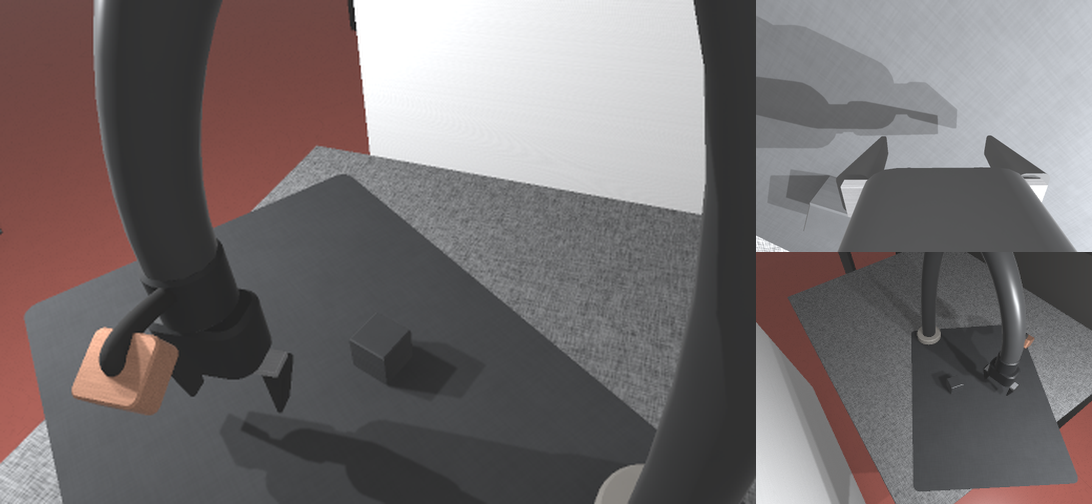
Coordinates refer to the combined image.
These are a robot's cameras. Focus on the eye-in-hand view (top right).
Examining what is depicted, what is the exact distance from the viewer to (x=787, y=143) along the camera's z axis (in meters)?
0.187

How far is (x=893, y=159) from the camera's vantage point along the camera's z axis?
19.1 cm

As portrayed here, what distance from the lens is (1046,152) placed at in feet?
0.604

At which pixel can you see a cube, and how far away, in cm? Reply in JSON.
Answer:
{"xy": [827, 213], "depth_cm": 16.9}

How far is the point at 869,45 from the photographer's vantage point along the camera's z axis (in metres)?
0.149

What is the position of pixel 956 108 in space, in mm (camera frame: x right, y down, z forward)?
(30, -16, 168)

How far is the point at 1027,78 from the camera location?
0.513ft

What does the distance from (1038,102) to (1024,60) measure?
4.0cm

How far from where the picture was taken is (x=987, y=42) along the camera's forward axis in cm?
14.6

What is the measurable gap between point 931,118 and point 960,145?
4.0cm

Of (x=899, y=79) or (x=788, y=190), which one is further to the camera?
(x=788, y=190)

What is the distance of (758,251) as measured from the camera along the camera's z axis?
25.7cm

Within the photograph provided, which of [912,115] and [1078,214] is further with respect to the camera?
[1078,214]

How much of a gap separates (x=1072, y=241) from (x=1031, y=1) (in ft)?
0.913

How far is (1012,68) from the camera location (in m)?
0.154

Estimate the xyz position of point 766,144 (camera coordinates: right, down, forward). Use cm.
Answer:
(-15.9, 1.9, 18.8)

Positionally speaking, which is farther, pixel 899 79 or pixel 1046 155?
pixel 1046 155

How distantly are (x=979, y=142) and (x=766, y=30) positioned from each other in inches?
8.02
